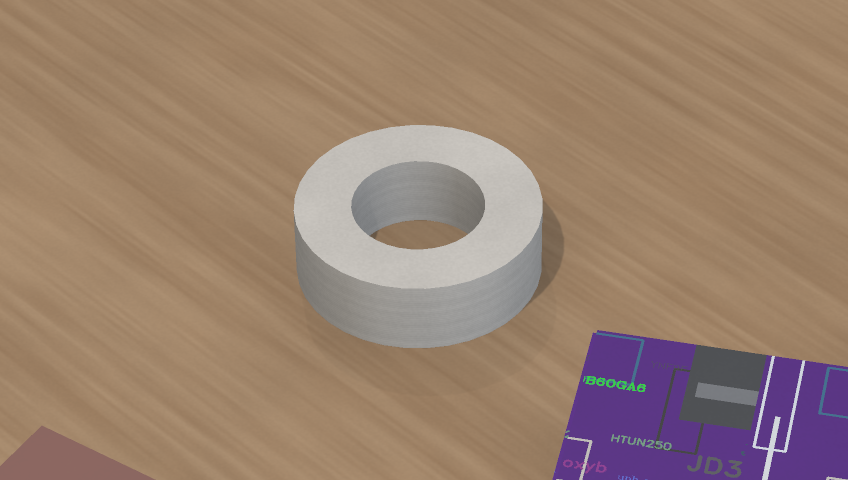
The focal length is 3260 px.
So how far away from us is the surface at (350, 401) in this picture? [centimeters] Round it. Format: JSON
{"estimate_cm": 75}
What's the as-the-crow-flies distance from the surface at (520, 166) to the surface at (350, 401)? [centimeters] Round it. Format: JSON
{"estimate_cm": 8}
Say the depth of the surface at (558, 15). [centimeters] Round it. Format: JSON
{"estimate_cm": 86}
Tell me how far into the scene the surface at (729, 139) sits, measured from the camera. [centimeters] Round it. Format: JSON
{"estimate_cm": 82}
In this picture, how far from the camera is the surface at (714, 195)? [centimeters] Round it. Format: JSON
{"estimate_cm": 81}
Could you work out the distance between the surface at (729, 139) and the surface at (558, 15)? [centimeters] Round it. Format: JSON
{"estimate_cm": 7}
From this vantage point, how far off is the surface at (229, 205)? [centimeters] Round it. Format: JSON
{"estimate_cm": 81}
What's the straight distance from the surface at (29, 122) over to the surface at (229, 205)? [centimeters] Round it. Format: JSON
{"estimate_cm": 6}
